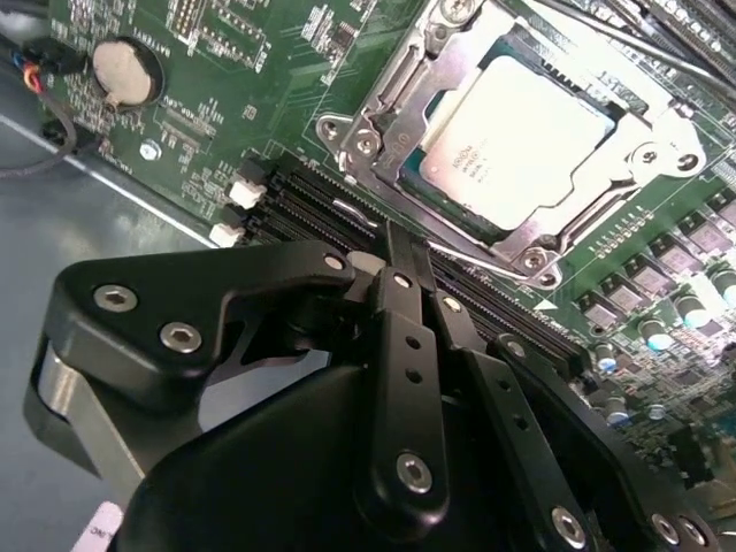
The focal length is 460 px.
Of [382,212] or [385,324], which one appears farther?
[382,212]

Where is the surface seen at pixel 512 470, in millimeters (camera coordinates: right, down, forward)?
(24, 32, 74)

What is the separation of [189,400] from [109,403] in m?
0.01

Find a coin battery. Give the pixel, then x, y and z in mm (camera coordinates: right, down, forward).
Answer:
(121,69), at (-80, -66, 147)

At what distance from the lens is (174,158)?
0.17 metres

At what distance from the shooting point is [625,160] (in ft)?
0.44

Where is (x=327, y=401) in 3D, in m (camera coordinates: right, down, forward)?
(-0.007, 0.023, 0.080)

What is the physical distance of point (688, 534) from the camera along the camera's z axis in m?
0.08

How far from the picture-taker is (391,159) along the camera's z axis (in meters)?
0.15

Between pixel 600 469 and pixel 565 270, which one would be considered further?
pixel 565 270

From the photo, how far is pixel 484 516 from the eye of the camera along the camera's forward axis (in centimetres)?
7.1

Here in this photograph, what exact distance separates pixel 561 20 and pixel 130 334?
0.417ft

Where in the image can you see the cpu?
[523,131]

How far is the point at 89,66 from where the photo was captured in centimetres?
15.5

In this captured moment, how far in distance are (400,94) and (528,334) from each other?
10.5 cm

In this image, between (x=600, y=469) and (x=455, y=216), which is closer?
(x=600, y=469)

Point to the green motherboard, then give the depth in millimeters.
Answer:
(208,104), 155 millimeters

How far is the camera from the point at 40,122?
0.555ft

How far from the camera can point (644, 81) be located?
0.408ft

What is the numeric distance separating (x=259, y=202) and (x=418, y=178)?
2.14 inches
